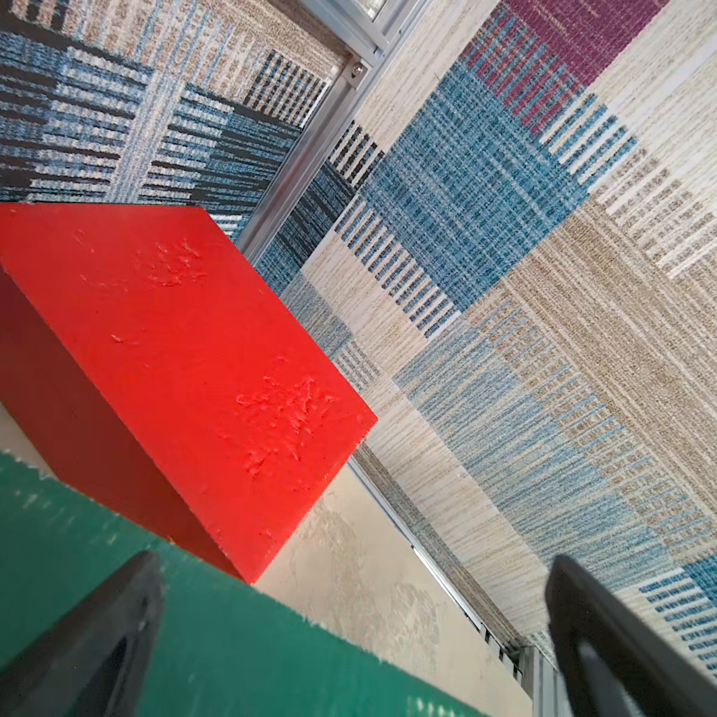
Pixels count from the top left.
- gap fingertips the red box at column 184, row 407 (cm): 25.2
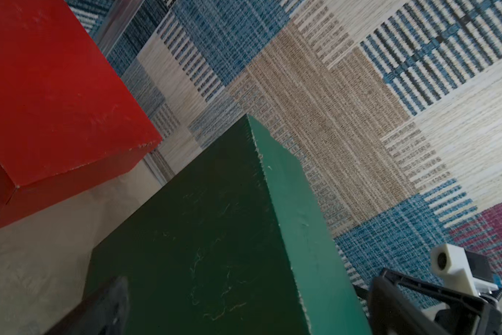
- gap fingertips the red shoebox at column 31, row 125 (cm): 35.5
